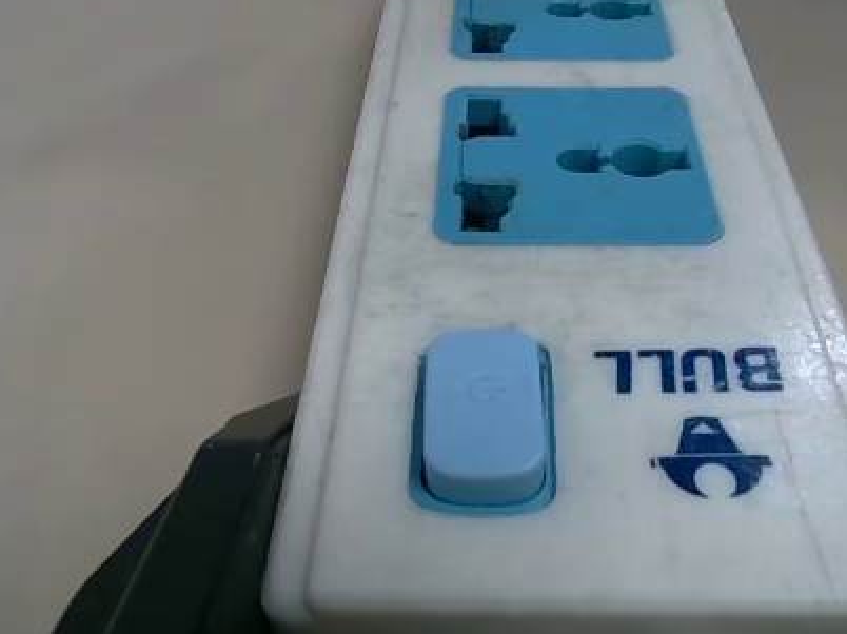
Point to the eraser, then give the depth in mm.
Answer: I don't see the eraser anywhere in the frame.
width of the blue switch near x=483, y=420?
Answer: 11 mm
